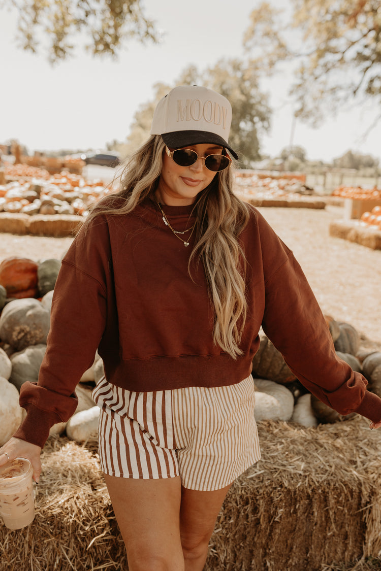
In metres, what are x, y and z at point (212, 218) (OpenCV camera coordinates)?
(0.09, -0.27, 1.80)

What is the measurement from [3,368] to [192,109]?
6.96 ft

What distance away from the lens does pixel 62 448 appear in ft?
8.77

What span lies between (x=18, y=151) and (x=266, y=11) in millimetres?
14582

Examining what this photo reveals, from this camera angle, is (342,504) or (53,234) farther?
(53,234)

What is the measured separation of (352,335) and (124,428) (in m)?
2.61

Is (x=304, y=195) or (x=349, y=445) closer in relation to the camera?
(x=349, y=445)

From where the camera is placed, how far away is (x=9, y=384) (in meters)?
2.69

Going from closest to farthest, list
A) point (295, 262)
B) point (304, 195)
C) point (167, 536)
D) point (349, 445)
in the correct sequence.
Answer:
point (167, 536) → point (295, 262) → point (349, 445) → point (304, 195)

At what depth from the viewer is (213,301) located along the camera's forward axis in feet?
5.53

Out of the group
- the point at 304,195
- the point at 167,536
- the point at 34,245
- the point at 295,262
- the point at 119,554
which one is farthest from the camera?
the point at 304,195

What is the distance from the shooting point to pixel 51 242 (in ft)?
29.7

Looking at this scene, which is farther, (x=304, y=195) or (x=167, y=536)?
(x=304, y=195)

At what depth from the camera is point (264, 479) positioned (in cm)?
245

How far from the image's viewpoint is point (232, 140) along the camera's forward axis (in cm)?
4328

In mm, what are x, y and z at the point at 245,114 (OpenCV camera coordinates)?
(5812, -18053, 46312)

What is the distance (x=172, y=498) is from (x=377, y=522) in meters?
1.57

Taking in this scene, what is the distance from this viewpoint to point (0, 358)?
2895 mm

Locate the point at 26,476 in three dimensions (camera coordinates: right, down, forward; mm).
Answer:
(-575, 670, 1541)

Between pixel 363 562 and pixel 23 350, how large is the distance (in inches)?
102

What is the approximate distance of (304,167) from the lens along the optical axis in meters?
45.7

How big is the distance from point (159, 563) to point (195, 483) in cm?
29

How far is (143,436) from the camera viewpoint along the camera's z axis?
1.64m
